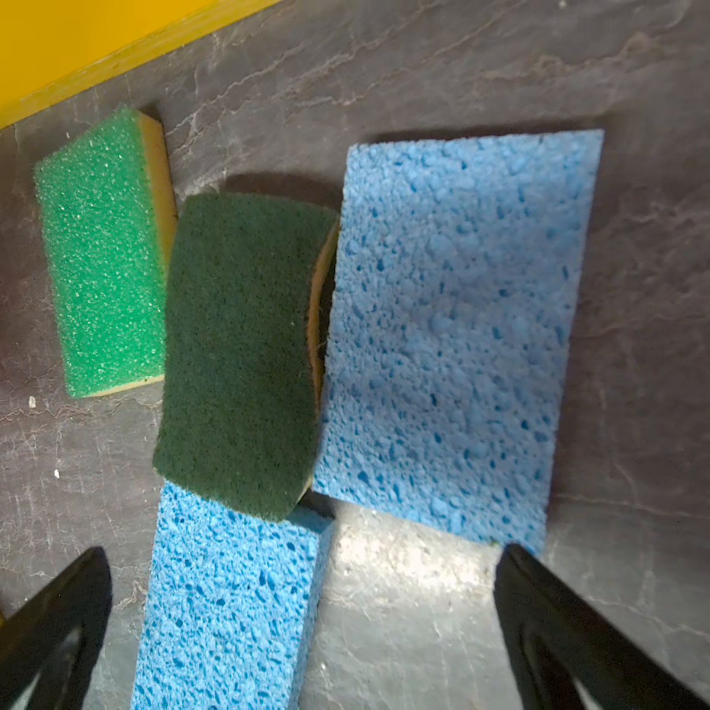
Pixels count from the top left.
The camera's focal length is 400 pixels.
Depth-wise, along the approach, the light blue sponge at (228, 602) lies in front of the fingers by 4 centimetres.
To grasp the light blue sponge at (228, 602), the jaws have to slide left.
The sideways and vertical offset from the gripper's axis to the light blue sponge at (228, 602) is 3 centimetres to the left and 7 centimetres down.
